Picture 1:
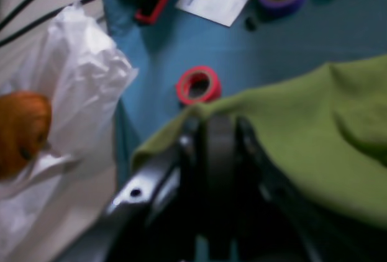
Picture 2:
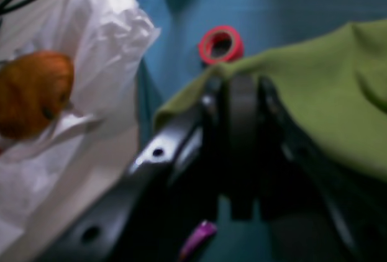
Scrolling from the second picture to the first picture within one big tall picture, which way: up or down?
Up

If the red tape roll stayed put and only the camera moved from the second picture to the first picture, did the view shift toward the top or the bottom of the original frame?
The top

